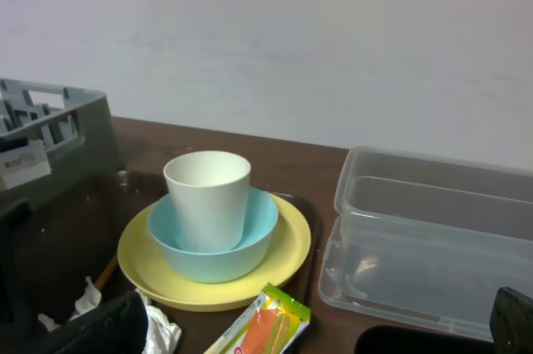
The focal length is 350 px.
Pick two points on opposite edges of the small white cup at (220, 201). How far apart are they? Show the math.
Actual size ≈ 6.3 cm
Edges: (173, 201), (247, 201)
Apparent size = 247 − 173 = 74 px
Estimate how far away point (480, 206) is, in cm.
36.4
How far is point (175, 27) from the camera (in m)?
0.563
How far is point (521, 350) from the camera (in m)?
0.076
